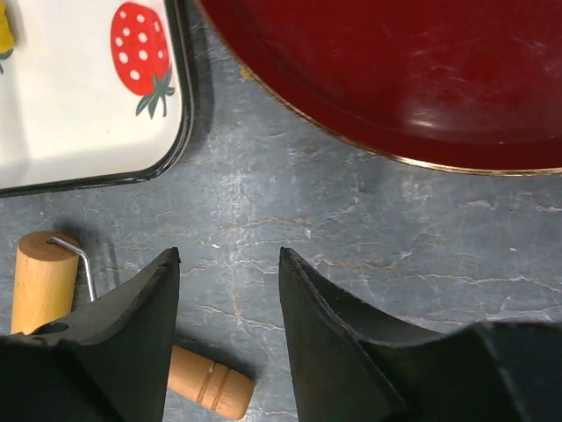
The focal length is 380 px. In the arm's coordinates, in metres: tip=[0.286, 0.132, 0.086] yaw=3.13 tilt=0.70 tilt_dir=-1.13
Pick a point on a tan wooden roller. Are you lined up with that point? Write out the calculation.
Tan wooden roller: at (202, 380)
Where the gripper would land if lowered straight down: (278, 208)
Error right in the picture ≈ -0.041 m
Error up in the picture ≈ -0.113 m
Picture right, in the arm's axes = (cos(yaw), sin(yaw)) = (cos(3.13), sin(3.13)) = (-1.000, 0.012)
Picture up, in the arm's axes = (-sin(yaw), cos(yaw)) = (-0.012, -1.000)
Move = error right * picture right + error up * picture up = -0.041 * (-1.000, 0.012) + (-0.113) * (-0.012, -1.000) = (0.042, 0.113) m
Goal = tip + move = (0.286, 0.132) + (0.042, 0.113) = (0.328, 0.245) m
Distance to move = sqrt(0.042^2 + 0.113^2) = 0.121 m
Lined up (within 0.02 m)? 0.121 >= 0.02, so no
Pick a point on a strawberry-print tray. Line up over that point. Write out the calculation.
Strawberry-print tray: at (60, 114)
Where the gripper would land if lowered straight down: (278, 208)
Error right in the picture ≈ -0.150 m
Error up in the picture ≈ 0.052 m
Picture right, in the arm's axes = (cos(yaw), sin(yaw)) = (cos(3.13), sin(3.13)) = (-1.000, 0.012)
Picture up, in the arm's axes = (-sin(yaw), cos(yaw)) = (-0.012, -1.000)
Move = error right * picture right + error up * picture up = -0.150 * (-1.000, 0.012) + 0.052 * (-0.012, -1.000) = (0.149, -0.054) m
Goal = tip + move = (0.286, 0.132) + (0.149, -0.054) = (0.435, 0.078) m
Distance to move = sqrt(0.149^2 + (-0.054)^2) = 0.158 m
Lined up before moving (within 0.02 m)? 0.158 >= 0.02, so no
